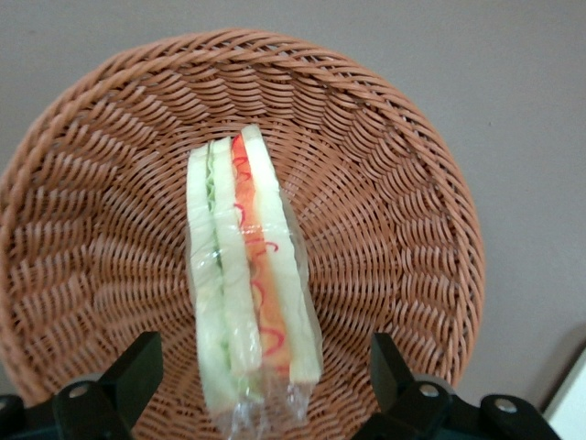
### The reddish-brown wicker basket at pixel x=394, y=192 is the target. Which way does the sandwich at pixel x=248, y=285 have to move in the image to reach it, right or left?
Right

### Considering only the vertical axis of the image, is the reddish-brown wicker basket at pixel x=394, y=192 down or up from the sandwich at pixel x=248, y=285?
Up

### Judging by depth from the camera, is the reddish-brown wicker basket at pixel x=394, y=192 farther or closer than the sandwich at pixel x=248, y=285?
Farther

